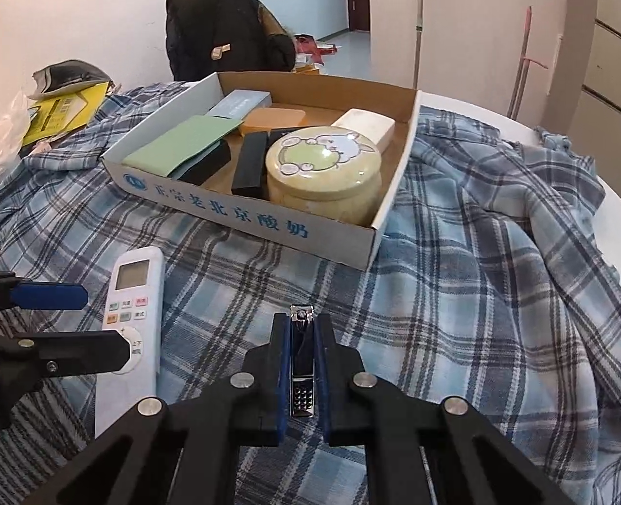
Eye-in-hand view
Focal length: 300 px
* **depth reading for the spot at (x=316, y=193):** 155 millimetres
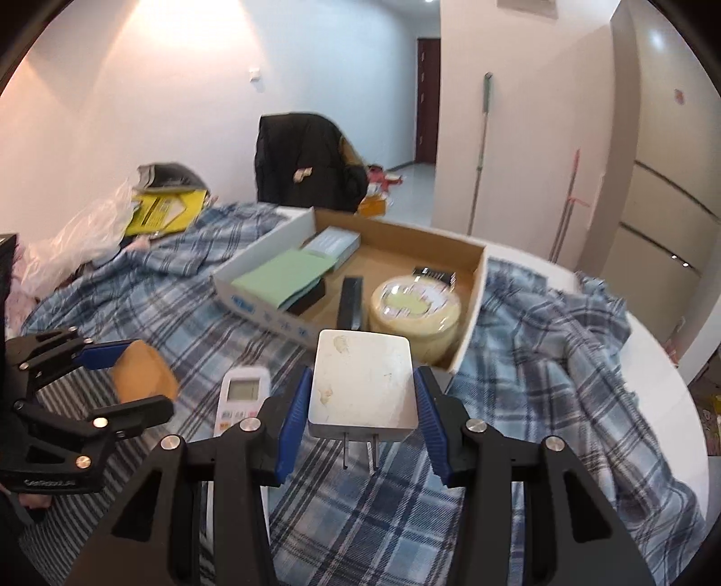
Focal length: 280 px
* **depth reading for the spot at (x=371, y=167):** 2688 millimetres
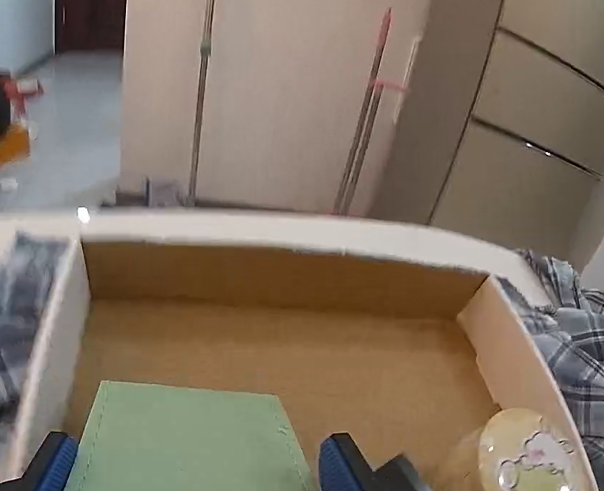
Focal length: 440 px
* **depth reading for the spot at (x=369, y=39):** 1362 millimetres
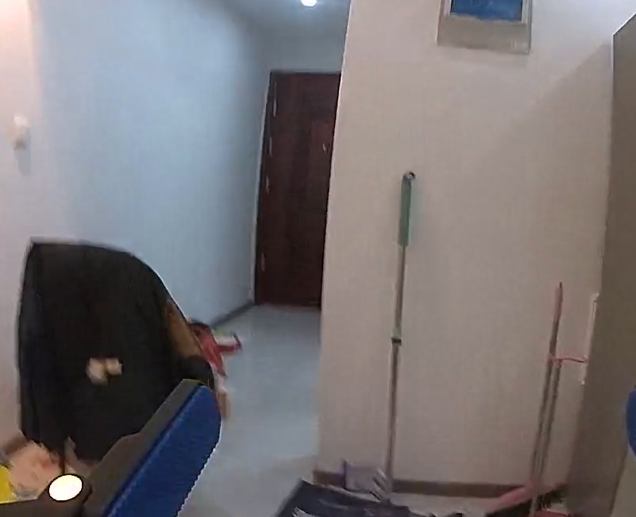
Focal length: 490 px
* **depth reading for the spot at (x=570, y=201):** 1462 millimetres
